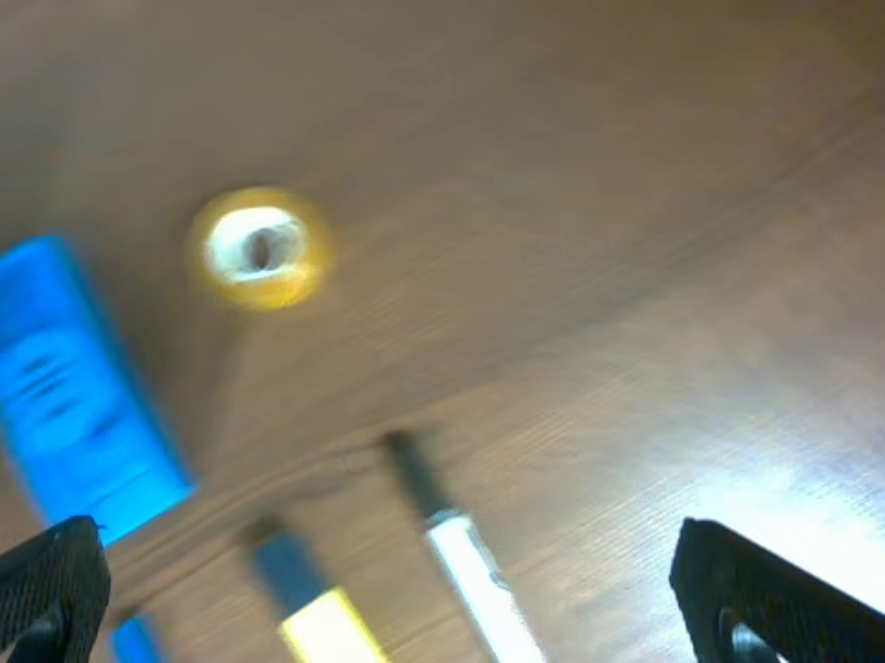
To get the tape roll out of the picture by the longest sideways route, do I slide it left or right?
[a] left
[b] right
b

If the blue case near (37, 350) were slid straight up to the top edge of the photo, would it still be in the left half?
[a] no
[b] yes
b

If a tag for the gripper must sit beside it facing the tape roll, should it go on the gripper's right or left side?
[a] right
[b] left
b

